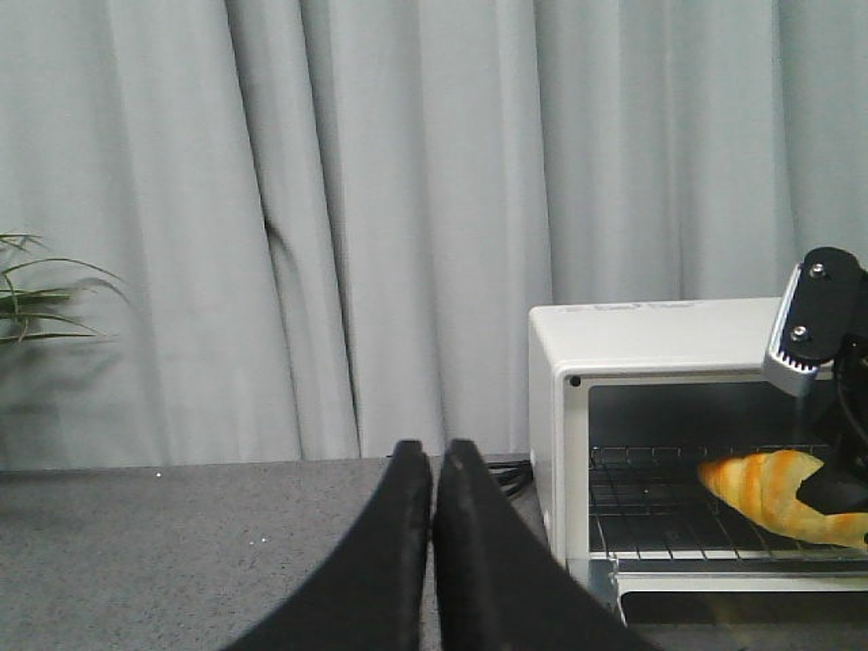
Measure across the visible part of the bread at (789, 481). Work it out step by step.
Actual size ≈ 6.2 cm
Endpoints: (776, 533), (798, 452)
Size in the image = √((798 − 776)² + (533 − 452)²) = 84 px
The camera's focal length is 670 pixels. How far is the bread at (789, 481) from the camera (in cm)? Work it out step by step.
Depth = focal length × actual size / size in the image = 670 × 6.2 / 84 = 49.5 cm
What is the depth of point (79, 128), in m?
0.727
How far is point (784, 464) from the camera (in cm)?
49.8
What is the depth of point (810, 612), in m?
0.518
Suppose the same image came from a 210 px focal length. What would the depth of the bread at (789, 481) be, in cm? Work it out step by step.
Depth = focal length × actual size / size in the image = 210 × 6.2 / 84 = 15.5 cm
